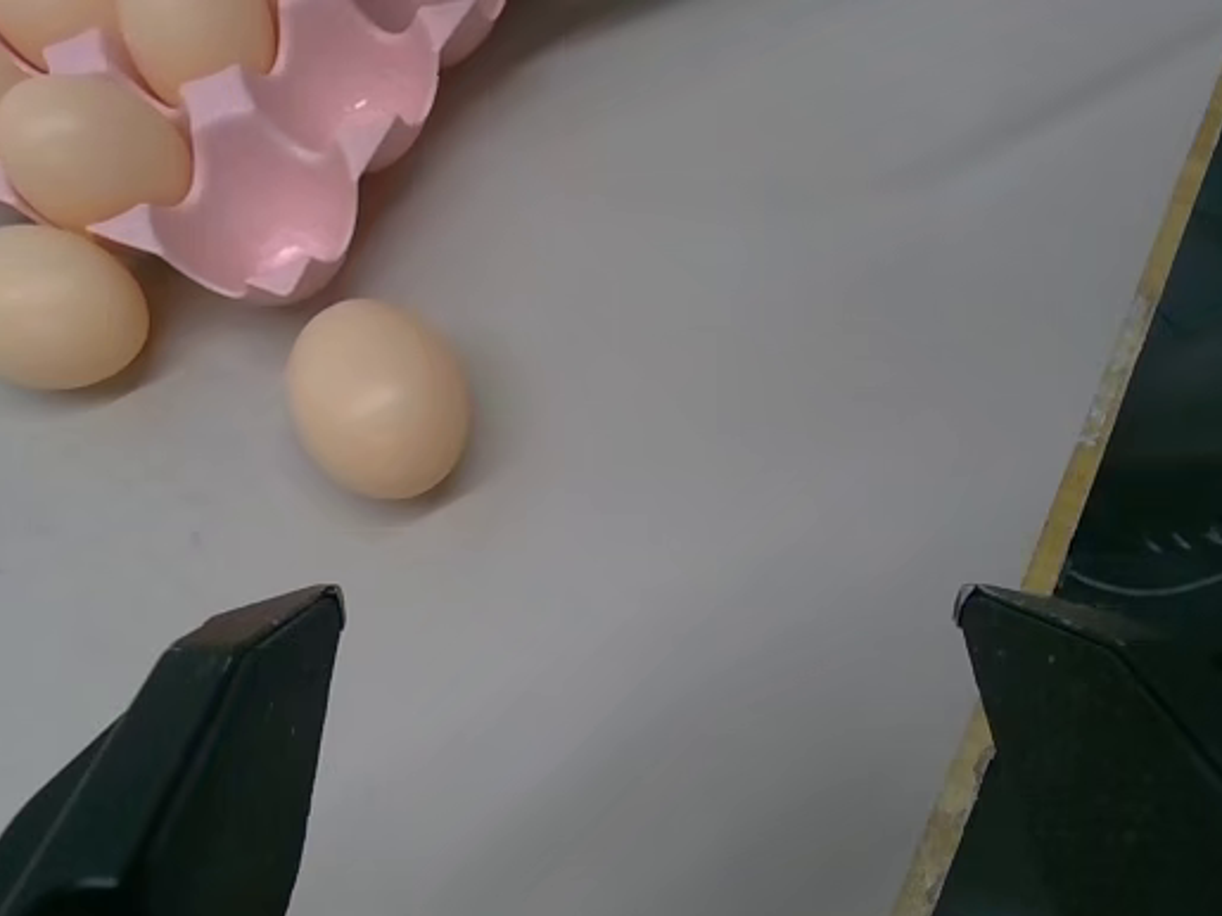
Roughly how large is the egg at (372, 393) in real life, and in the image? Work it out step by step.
True size ≈ 4.4 cm
Opposite edges: (306, 327), (450, 471)
Size in the image = √((450 − 306)² + (471 − 327)²) = 204 px
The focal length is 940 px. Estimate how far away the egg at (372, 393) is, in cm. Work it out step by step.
Distance = focal length × true size ÷ size in the image = 940 × 4.4 ÷ 204 = 20.3 cm
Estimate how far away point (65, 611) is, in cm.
21.5
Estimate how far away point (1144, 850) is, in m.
0.072
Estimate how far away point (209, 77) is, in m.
0.236
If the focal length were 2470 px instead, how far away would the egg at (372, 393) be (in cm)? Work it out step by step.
Distance = focal length × true size ÷ size in the image = 2470 × 4.4 ÷ 204 = 53.3 cm
